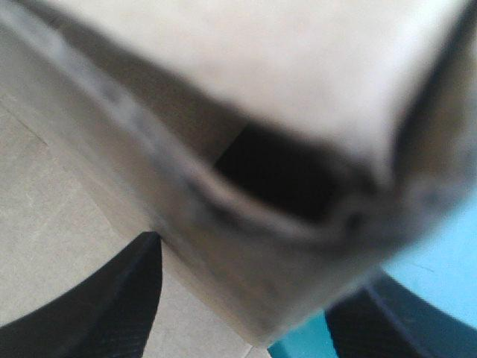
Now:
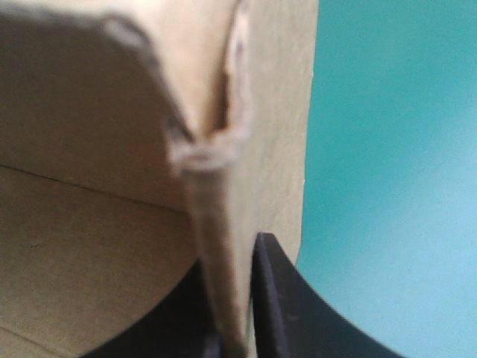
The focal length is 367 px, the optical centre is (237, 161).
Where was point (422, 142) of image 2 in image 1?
out of view
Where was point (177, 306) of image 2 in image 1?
on the gripper
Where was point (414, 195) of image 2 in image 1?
out of view
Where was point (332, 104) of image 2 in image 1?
out of view
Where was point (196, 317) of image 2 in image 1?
on the gripper
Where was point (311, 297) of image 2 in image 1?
on the gripper
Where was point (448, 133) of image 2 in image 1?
out of view
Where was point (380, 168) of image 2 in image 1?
out of view
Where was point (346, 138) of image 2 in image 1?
out of view
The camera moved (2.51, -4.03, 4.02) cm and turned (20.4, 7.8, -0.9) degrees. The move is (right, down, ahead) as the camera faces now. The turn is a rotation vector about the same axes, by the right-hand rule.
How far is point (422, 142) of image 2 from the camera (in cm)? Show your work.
Match in image 1: out of view, so can't triangulate
Depth ≈ 25.2 cm
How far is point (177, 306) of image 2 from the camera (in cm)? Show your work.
Match in image 1: it moves with the camera, so can't triangulate
Depth ≈ 7.6 cm
